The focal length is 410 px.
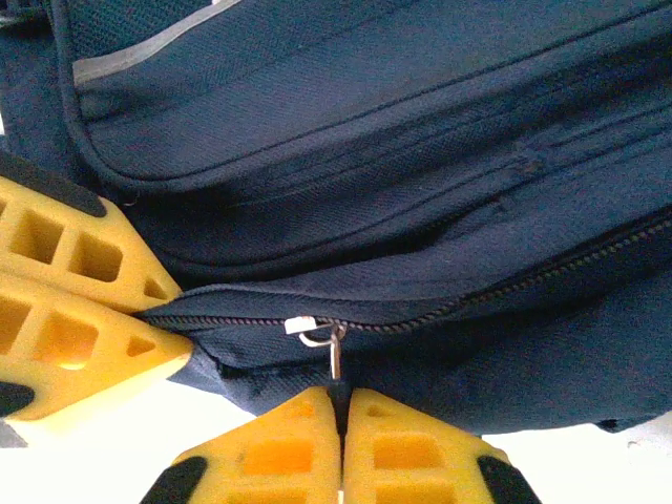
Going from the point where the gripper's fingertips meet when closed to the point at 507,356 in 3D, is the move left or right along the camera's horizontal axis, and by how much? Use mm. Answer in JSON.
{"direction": "right", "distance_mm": 38}

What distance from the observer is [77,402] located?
7.9cm

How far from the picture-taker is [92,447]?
0.20 metres

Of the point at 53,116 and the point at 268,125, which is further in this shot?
the point at 53,116

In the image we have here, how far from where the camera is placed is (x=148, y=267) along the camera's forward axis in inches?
3.92

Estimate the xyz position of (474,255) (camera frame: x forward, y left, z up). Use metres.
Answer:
(0.082, -0.027, 0.000)

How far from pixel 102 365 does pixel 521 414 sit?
91 millimetres

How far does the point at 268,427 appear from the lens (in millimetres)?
73

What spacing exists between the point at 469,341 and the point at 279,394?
48 mm

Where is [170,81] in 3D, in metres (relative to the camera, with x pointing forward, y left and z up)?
(0.113, 0.046, 0.048)

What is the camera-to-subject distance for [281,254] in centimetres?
10.6

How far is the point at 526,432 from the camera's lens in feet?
0.46

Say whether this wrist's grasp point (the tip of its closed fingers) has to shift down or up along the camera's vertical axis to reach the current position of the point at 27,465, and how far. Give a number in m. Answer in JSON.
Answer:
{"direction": "down", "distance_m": 0.074}

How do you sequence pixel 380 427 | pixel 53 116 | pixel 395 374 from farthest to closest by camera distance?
pixel 53 116, pixel 395 374, pixel 380 427

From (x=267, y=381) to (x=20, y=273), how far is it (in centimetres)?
5.9

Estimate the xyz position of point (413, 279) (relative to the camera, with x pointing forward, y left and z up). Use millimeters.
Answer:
(84, -16, -5)

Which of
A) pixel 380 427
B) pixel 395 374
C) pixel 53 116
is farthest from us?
pixel 53 116

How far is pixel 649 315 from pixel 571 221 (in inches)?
1.12

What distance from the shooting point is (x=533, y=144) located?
8.5 centimetres

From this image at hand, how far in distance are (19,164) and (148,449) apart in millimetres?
151

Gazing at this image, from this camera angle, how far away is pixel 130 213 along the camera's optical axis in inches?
4.95

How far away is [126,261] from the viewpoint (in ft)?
0.32

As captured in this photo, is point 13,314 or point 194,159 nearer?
point 13,314

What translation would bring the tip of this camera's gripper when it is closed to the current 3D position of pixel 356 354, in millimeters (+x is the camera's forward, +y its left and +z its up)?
(8, -4, 11)

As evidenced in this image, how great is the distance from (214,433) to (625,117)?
181mm

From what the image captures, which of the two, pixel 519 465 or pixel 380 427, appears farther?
pixel 519 465

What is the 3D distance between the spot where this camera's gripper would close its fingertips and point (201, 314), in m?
0.04
